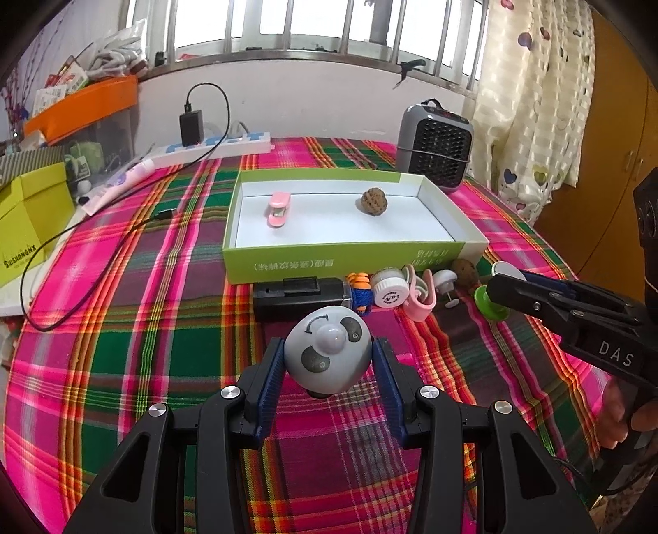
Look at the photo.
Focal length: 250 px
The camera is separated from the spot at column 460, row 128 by 28 centimetres.
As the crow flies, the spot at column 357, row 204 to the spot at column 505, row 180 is 66 centimetres.
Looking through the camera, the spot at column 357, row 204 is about 29 centimetres away.
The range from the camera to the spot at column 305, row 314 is 16 centimetres.
